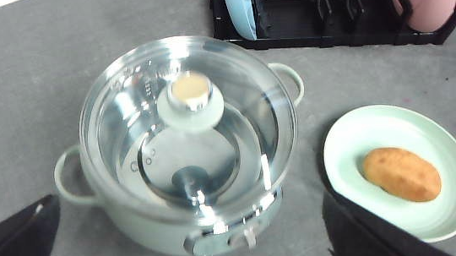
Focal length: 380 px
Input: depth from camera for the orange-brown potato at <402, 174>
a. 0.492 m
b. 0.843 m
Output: a
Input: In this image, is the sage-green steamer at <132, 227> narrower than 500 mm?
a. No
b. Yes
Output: b
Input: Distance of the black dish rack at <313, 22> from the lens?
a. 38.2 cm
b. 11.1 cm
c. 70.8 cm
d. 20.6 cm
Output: c
